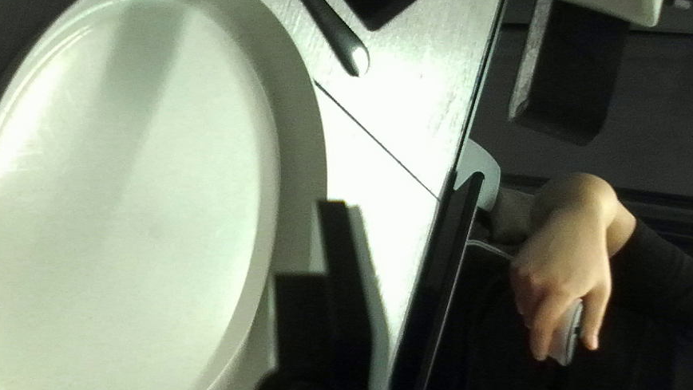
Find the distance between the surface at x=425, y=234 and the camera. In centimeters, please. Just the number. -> 71.5
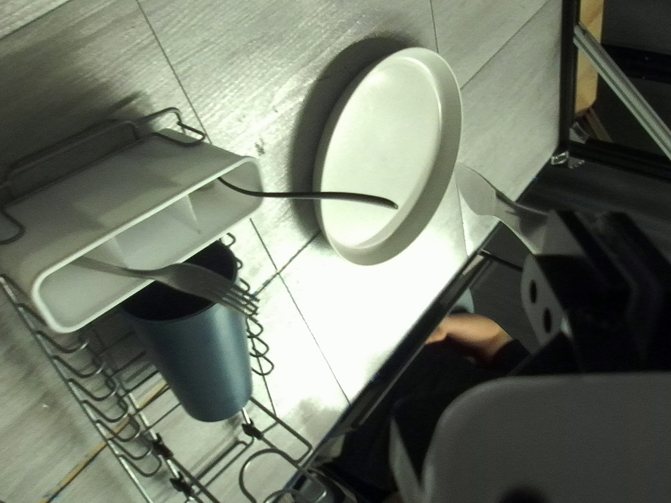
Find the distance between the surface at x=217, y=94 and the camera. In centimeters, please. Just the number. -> 46.7
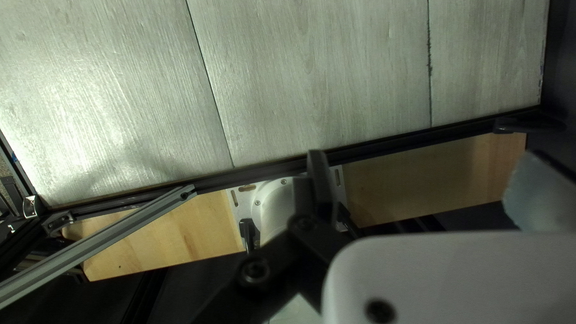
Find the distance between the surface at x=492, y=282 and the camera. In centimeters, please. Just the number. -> 7.0
